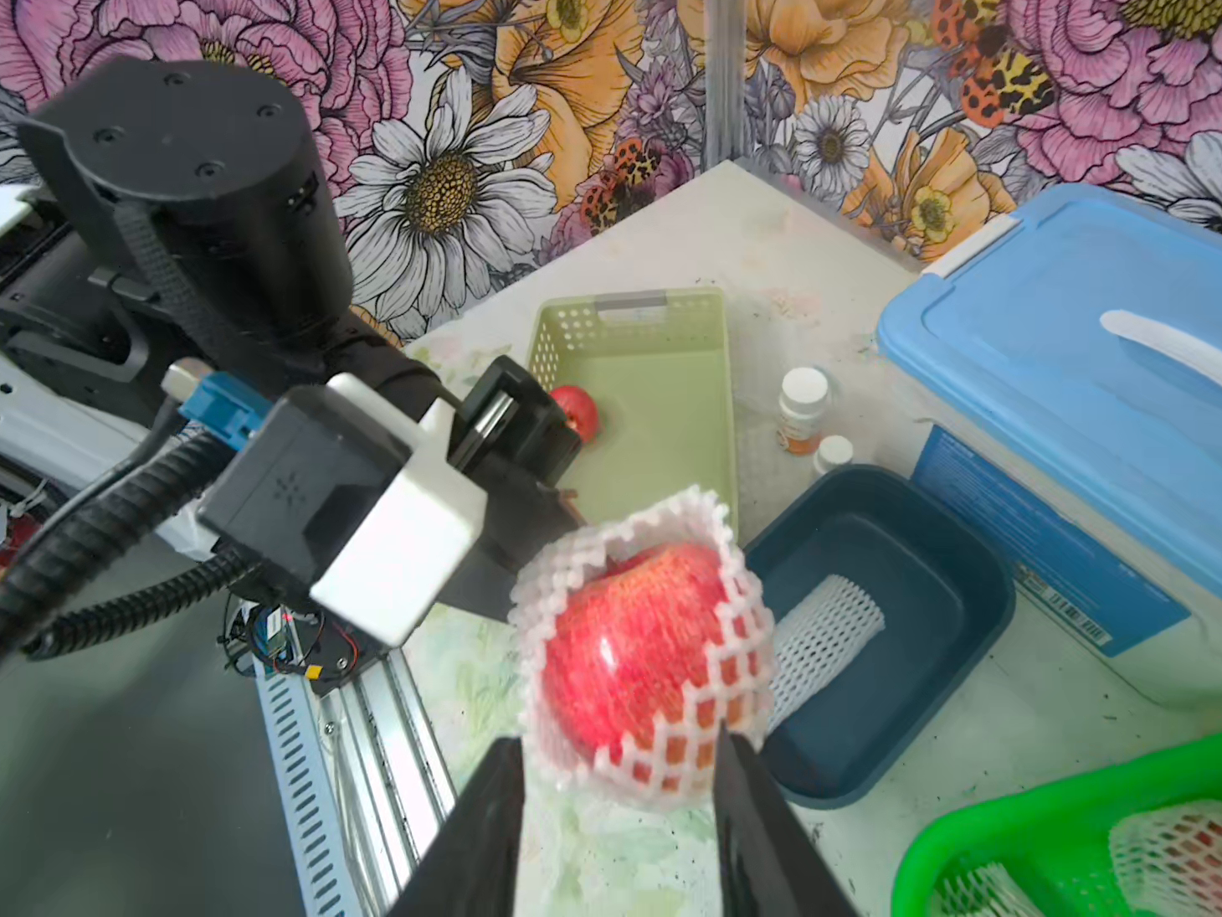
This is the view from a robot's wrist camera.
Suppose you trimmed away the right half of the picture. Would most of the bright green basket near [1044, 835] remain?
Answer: no
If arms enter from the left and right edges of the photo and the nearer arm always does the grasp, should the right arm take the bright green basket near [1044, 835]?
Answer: yes
